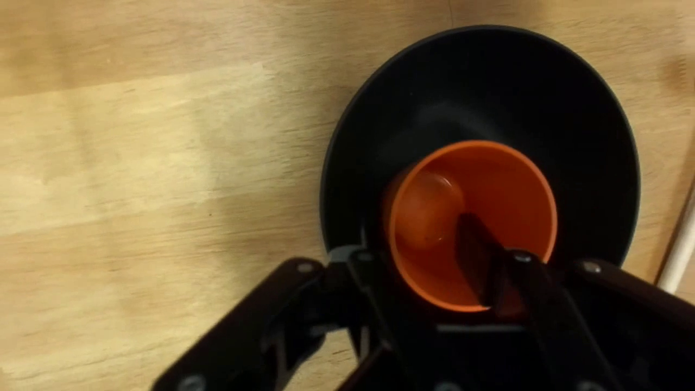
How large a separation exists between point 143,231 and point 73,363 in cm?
9.4

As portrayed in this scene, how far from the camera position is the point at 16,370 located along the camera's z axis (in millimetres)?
247

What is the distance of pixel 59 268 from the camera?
24.6cm

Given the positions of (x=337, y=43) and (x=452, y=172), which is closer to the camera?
(x=452, y=172)

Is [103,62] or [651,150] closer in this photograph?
[103,62]

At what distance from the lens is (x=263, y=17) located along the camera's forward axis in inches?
9.85

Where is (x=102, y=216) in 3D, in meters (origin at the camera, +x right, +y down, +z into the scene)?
(-0.153, 0.012, 0.247)

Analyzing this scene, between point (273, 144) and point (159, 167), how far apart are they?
0.072 m

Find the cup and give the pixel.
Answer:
(510, 189)

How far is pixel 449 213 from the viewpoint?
238 millimetres

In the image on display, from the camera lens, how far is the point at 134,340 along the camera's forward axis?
255 mm

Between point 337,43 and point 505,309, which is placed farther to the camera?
point 337,43

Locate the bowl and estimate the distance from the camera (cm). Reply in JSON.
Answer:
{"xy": [537, 87], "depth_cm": 22.5}

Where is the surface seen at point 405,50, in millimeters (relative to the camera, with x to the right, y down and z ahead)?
(27, -71, 192)

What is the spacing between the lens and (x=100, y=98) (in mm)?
241

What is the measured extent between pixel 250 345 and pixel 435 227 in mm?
168

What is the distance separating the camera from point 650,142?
0.291m

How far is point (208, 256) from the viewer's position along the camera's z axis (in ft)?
0.843

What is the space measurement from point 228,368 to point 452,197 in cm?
17.9
